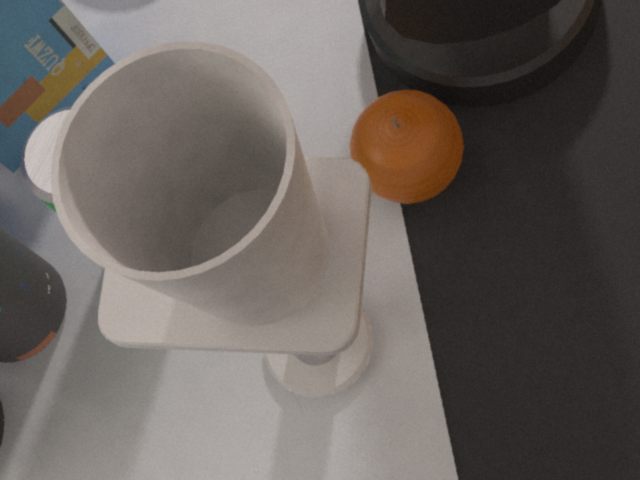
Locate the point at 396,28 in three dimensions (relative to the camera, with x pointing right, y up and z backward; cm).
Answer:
(3.9, 10.7, -67.2)

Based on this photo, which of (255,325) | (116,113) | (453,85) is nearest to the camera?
(116,113)

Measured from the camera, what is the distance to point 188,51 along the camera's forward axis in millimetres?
486

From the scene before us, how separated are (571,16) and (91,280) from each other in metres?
0.313

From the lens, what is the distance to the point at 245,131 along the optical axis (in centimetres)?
53.4

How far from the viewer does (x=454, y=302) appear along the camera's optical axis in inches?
28.60

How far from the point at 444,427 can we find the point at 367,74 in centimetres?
21.5

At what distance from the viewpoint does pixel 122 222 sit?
0.522 meters

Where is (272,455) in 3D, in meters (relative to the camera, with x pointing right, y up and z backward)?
(-0.026, -0.117, -0.721)

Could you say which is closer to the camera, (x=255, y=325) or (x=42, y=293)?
(x=255, y=325)

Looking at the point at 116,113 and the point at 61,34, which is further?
the point at 61,34

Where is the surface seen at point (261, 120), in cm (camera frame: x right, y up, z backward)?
(-2.3, 4.6, -51.7)

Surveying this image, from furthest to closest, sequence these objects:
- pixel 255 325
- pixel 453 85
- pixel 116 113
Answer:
1. pixel 453 85
2. pixel 255 325
3. pixel 116 113

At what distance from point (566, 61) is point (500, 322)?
0.151 meters

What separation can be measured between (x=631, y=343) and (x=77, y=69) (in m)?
0.358

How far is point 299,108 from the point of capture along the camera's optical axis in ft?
2.574

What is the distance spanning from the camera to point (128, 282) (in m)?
0.587

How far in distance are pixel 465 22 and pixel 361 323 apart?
17.1 centimetres

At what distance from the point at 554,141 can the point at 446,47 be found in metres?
0.080

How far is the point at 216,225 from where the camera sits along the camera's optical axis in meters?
0.582

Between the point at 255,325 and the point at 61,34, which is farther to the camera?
the point at 61,34

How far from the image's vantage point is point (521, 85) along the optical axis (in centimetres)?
73.7

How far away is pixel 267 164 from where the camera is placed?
55.7 centimetres
